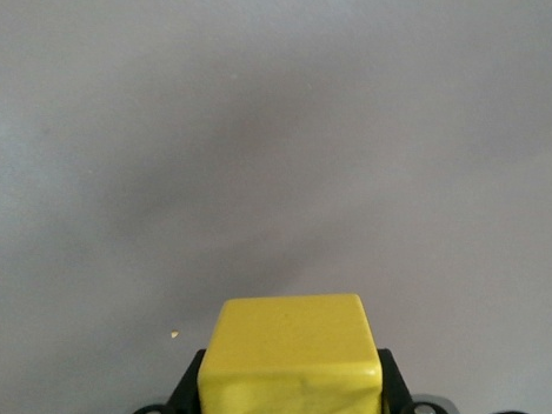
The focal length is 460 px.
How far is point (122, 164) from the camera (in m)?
0.30
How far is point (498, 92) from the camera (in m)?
0.30
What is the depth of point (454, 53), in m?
0.29
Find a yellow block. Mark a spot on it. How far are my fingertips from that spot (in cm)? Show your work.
Where the fingertips would meet: at (295, 369), depth: about 16.4 cm
Yellow block: at (290, 381), depth: about 12.1 cm
Forward = object depth - fingertip depth = 12.1 - 16.4 = -4.3 cm
Right of the fingertips: about 0.1 cm
Down from the fingertips: about -1.2 cm
Straight-line distance = sqrt(forward^2 + right^2 + down^2) = sqrt((-4.3)^2 + 0.1^2 + (-1.2)^2) = 4.5 cm
